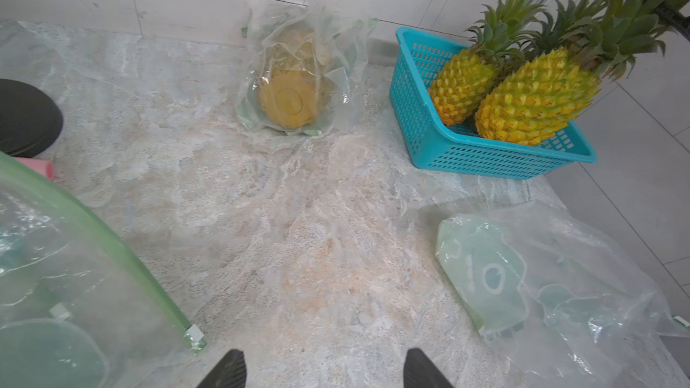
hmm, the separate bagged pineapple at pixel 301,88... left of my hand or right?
Left.
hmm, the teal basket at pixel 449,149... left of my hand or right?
Right.
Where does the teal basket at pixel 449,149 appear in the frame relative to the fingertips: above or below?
Above.
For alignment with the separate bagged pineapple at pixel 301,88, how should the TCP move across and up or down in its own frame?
Left 31 mm, then up 55 mm.
